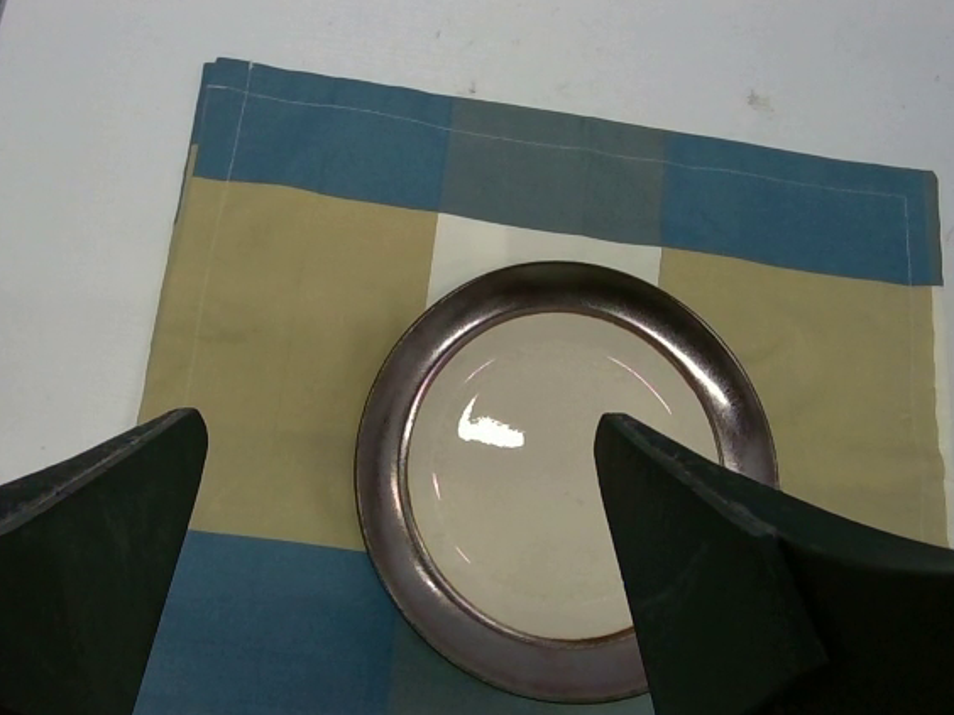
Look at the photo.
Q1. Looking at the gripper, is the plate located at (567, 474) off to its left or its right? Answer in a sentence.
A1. With the gripper as reference, the plate sits to the right.

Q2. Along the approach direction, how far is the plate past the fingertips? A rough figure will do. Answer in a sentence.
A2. Looking down the gripper's axis, the fingertips are behind the plate by 9 centimetres.

